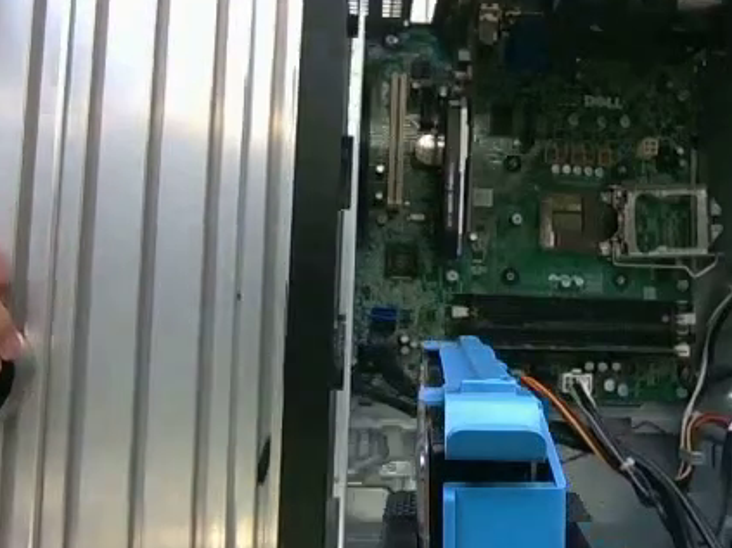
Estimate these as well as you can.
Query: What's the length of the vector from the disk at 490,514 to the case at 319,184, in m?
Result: Approximately 0.198 meters.
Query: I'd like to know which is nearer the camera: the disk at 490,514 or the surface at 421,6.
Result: Pretty sure it's the disk at 490,514.
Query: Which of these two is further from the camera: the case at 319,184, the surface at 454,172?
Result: The surface at 454,172 lies farther out.
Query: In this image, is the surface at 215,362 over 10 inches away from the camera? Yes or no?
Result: yes
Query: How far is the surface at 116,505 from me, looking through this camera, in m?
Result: 0.457 meters.
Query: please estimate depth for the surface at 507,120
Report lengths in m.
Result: 0.451 meters from the camera.
